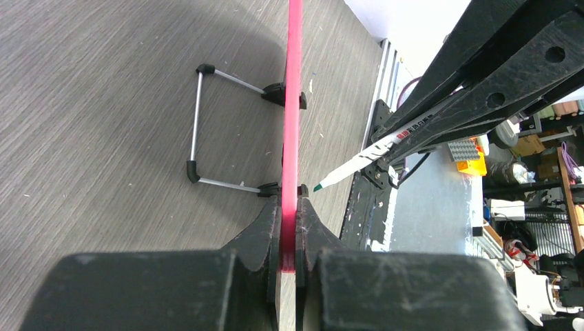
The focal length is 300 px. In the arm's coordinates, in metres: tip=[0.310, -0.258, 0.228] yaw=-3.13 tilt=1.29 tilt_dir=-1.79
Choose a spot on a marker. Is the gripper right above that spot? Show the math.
Marker: pixel (374, 152)
Where the gripper would land: (160, 238)
Gap right in the image ≈ 0.073 m
Gap up in the image ≈ 0.044 m
Image right, in the arm's axes = (cos(yaw), sin(yaw)) = (cos(-3.13), sin(-3.13)) = (-1.000, -0.012)
Image up, in the arm's axes = (-sin(yaw), cos(yaw)) = (0.012, -1.000)
Move = gap right * image right + gap up * image up = 0.073 * (-1.000, -0.012) + 0.044 * (0.012, -1.000) = (-0.072, -0.045) m
New position = tip + move = (0.310, -0.258) + (-0.072, -0.045) = (0.238, -0.303) m
Length of the move = sqrt((-0.072)^2 + (-0.045)^2) = 0.085 m
Lined up (within 0.02 m)? 0.085 >= 0.02, so no
